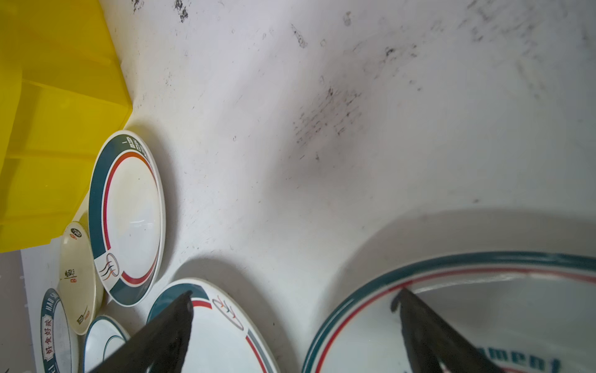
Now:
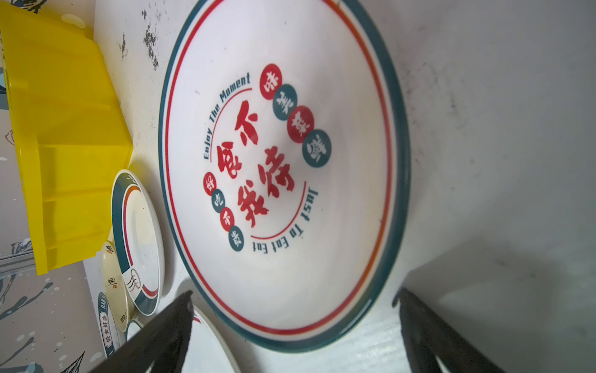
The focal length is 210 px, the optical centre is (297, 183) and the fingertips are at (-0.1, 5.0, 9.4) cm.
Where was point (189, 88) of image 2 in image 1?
[237, 33]
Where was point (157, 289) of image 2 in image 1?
[147, 274]
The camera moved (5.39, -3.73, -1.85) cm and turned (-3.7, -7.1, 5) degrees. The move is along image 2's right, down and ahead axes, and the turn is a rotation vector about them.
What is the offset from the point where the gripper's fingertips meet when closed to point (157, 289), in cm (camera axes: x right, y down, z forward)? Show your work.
Same point in image 1: (147, 274)
Lens distortion: small
Corrected for the turn = (147, 274) rotated by (3.7, 7.1, -5) degrees = (193, 263)
Shift in x = 193 − 157 = 36 px
Pixels from centre = 193 − 297 = -104 px
Depth = (focal length × move right − pixels from centre × move ahead) ÷ shift = (210 × 5.39 − (-104) × (-1.85)) ÷ 36 = (1131.9 − 192.4) ÷ 36 = 939.5 ÷ 36 = 26.1 cm
Right of the camera ≈ -17.5 cm
Down from the camera ≈ 12.4 cm
Offset = (right, down, depth) − fingertips = (-17.5, 12.4, 26.1) − (-0.1, 5.0, 9.4) = (-17.4, 7.4, 16.7) cm
Is that point where the fingertips would close? no
